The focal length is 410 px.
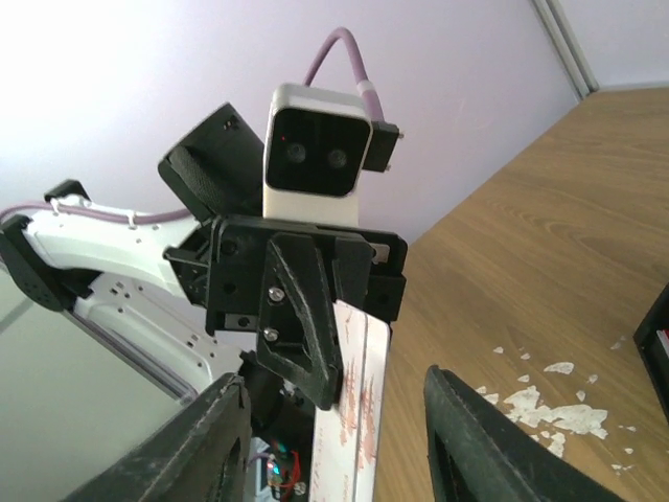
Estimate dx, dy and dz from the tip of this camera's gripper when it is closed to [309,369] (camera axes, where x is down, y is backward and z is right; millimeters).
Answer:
(12, -60, -10)

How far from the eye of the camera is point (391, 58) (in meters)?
0.718

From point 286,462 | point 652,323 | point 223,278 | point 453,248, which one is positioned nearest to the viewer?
point 223,278

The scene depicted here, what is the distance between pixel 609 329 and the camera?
38.8 centimetres

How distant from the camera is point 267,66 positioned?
685 mm

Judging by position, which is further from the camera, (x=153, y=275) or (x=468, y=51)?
(x=468, y=51)

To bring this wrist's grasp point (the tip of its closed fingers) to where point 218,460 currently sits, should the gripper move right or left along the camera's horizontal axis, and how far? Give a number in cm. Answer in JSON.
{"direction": "left", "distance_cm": 2.1}

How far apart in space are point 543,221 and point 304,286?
1.695 feet

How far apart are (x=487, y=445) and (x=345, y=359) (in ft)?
0.259

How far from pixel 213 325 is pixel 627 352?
1.185 feet

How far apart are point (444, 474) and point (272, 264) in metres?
0.118

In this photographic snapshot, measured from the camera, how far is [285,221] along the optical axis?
20.5 centimetres

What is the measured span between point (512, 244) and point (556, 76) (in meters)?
0.416

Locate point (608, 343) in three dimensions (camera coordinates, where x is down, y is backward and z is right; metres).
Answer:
(0.085, -0.380, 0.256)

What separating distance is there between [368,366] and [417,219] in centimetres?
72.2

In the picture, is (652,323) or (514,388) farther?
(514,388)

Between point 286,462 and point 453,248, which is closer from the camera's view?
point 286,462

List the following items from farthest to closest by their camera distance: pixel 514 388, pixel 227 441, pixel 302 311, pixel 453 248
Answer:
pixel 453 248, pixel 514 388, pixel 302 311, pixel 227 441

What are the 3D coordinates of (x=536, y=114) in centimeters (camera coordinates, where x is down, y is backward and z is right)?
(-27.0, -79.3, 39.2)

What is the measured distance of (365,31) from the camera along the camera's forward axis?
0.697 metres

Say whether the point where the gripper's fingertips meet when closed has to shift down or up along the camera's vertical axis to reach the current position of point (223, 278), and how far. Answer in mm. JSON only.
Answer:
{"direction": "up", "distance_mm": 21}

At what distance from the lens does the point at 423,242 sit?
75.5 cm

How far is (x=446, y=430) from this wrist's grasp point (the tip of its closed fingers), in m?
0.029

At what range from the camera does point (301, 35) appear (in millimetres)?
680

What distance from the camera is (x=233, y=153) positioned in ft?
0.813

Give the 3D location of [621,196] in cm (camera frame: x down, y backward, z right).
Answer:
(-7.1, -50.9, 35.9)

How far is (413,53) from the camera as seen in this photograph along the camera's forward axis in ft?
2.371
